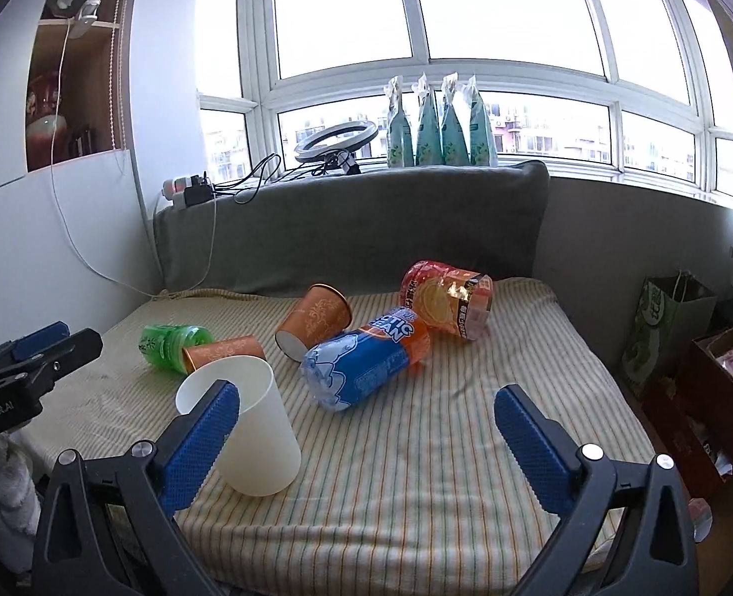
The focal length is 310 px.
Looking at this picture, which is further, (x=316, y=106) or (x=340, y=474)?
(x=316, y=106)

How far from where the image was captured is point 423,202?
0.491m

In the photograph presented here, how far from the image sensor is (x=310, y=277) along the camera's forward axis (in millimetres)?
576

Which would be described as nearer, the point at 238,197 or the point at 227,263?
the point at 238,197

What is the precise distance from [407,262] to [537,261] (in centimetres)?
24.1

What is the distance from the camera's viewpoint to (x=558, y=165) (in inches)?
41.30

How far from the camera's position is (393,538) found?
6.20 inches

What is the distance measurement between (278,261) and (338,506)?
0.471 metres

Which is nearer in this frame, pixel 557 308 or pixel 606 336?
pixel 557 308

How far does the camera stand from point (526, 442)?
0.076m

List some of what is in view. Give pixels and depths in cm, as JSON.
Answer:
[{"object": "white cup", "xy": [256, 427], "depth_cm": 17.2}, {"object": "striped cushion", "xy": [438, 432], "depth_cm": 24.2}, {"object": "snack canister", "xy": [446, 294], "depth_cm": 33.7}, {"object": "blue bottle", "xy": [363, 364], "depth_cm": 27.1}, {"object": "striped mattress", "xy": [438, 462], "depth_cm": 21.4}]

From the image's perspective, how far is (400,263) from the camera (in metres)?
0.540

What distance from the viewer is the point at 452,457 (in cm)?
21.5

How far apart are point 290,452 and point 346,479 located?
1.94 inches

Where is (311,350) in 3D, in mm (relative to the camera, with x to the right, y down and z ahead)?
(-50, 47, 273)

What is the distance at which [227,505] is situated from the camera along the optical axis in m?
0.185

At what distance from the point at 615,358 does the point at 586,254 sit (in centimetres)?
29.7

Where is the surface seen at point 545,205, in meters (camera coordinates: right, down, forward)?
(0.302, -0.155, 0.439)
